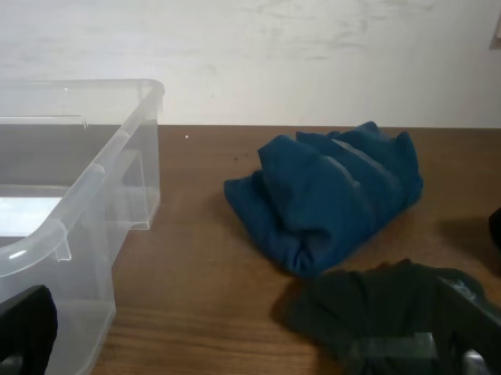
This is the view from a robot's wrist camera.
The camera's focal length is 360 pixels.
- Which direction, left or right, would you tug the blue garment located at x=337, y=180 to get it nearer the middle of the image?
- Left
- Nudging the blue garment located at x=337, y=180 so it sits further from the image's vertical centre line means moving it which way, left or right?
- Right
